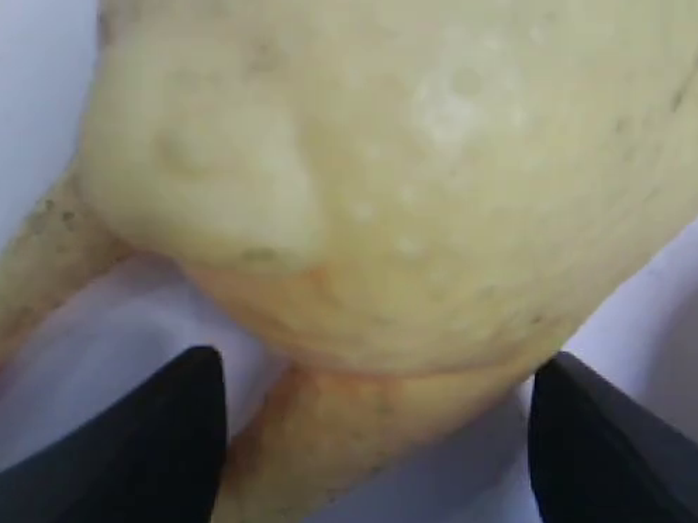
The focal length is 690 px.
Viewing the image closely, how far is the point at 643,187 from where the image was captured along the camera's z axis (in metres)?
0.080

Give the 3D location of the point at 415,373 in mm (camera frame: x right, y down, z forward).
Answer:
(9, 14, 90)

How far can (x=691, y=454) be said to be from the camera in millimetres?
82

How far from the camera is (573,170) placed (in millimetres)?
72

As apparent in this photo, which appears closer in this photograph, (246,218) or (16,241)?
(246,218)

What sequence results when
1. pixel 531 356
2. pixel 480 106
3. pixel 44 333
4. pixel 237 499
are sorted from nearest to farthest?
1. pixel 480 106
2. pixel 531 356
3. pixel 237 499
4. pixel 44 333

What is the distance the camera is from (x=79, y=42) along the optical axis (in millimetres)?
156

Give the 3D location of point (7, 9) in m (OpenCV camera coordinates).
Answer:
(-0.077, -0.057, 0.160)

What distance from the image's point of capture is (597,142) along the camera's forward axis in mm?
72

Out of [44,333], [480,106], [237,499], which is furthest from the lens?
[44,333]

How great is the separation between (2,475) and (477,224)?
0.188ft

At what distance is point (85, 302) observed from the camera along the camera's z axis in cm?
14.9

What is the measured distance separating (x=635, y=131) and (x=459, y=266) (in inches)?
0.97

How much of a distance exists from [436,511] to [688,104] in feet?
0.295

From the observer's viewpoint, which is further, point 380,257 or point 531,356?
point 531,356

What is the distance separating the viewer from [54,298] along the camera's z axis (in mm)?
142

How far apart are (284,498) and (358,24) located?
80 mm

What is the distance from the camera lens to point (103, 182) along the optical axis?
0.236 feet

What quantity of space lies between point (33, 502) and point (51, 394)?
0.083 meters

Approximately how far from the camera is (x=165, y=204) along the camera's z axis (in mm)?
70

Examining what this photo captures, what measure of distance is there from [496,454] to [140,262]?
83mm

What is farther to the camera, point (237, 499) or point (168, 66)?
point (237, 499)

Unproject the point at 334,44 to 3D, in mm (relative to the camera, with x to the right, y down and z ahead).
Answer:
(-1, -21, 66)
